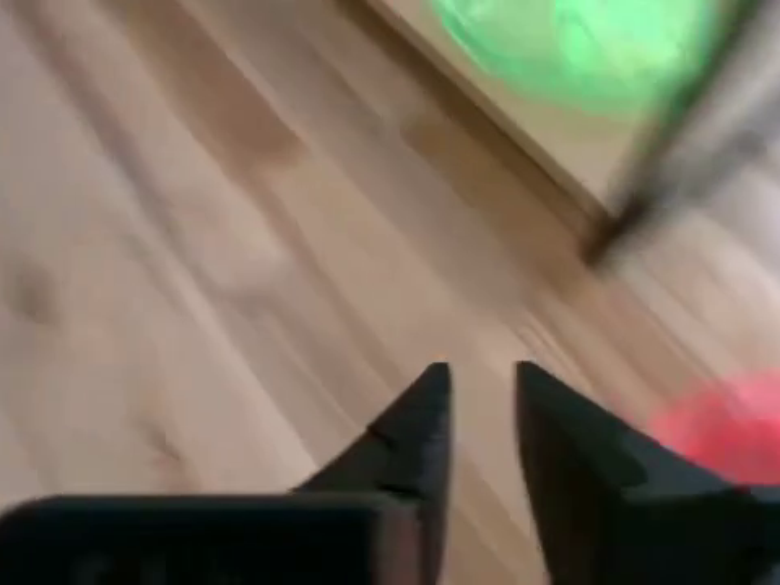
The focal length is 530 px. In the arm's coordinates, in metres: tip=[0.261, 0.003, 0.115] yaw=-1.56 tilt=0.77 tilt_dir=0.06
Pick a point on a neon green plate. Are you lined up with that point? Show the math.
Neon green plate: at (600, 56)
Spot straight below the gripper: (476, 455)
Gap right in the picture: about 0.062 m
Gap up in the picture: about 0.173 m
Picture right, in the arm's axes = (cos(yaw), sin(yaw)) = (cos(-1.56), sin(-1.56)) = (0.011, -1.000)
Picture up, in the arm's axes = (-sin(yaw), cos(yaw)) = (1.000, 0.011)
Move = gap right * picture right + gap up * picture up = 0.062 * (0.011, -1.000) + 0.173 * (1.000, 0.011) = (0.174, -0.060) m
Target = tip + move = (0.261, 0.003) + (0.174, -0.060) = (0.435, -0.057) m
Distance to move = sqrt(0.174^2 + (-0.060)^2) = 0.184 m
Lined up (within 0.02 m)? 0.184 >= 0.02, so no
